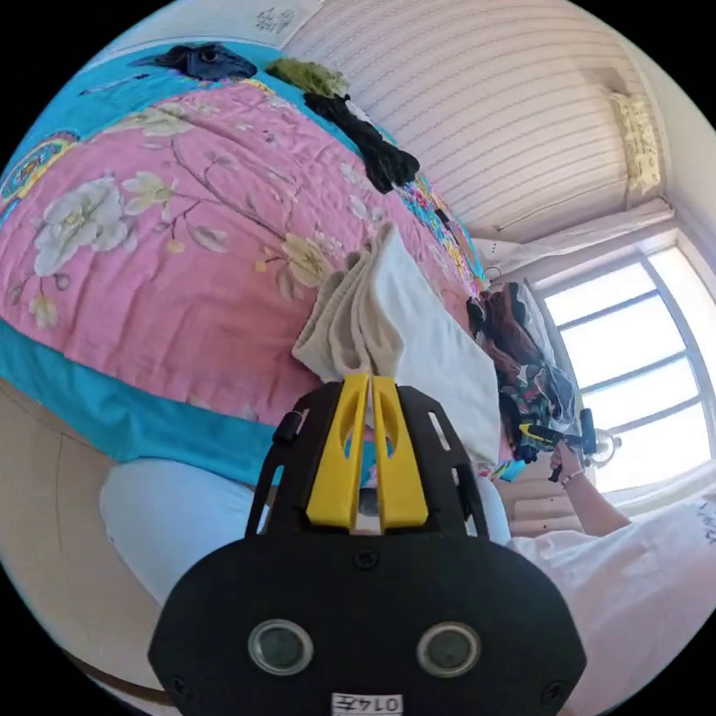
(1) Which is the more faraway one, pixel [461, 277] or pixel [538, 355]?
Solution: pixel [461, 277]
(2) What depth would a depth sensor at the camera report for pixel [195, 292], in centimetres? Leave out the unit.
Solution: 19.9
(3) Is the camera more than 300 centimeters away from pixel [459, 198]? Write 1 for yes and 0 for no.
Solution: 0
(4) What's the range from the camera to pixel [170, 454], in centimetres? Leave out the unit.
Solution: 16.7
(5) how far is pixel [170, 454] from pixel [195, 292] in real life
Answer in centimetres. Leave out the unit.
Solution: 15.5
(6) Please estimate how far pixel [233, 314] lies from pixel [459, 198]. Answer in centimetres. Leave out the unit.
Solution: 225.5
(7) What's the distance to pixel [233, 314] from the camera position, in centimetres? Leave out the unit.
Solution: 22.7
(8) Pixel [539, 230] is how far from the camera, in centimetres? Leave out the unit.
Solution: 174.5
